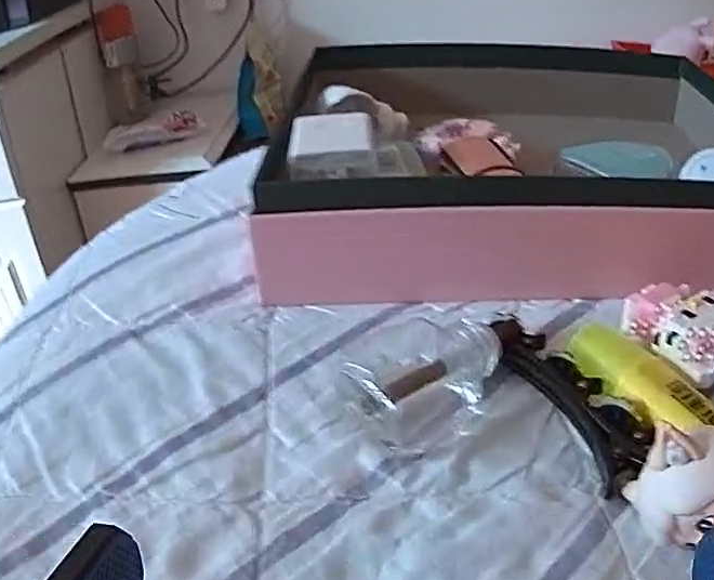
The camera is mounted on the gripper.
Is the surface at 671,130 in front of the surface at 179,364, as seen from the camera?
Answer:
No.
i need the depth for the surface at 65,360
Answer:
26.7 centimeters.
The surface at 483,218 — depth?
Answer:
27.0 centimeters.
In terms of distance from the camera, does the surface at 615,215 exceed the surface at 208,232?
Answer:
No.
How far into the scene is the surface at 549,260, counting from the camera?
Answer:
27.9 centimeters.
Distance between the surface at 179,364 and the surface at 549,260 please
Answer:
16.1 centimeters.
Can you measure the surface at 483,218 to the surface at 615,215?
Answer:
5.7 centimeters.
